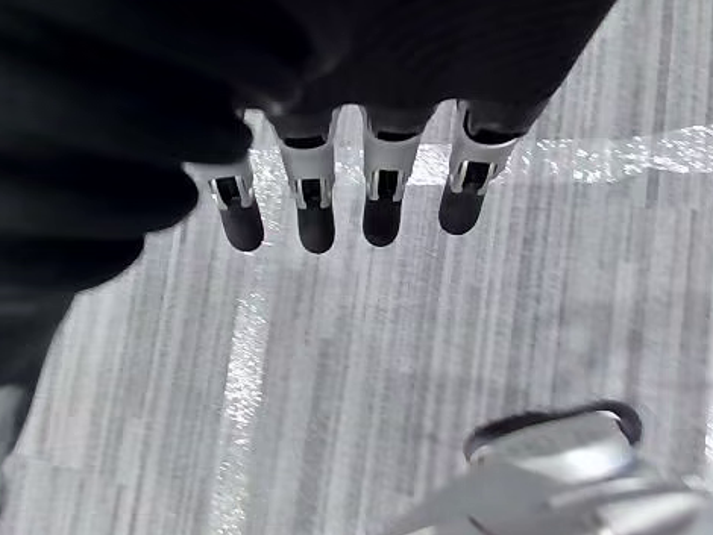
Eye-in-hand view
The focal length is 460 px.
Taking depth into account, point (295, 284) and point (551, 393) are 32.1 cm apart.
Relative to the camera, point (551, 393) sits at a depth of 50.8 cm.
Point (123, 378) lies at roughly 62.5 cm from the camera.
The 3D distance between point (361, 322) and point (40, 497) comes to 56.8 cm.
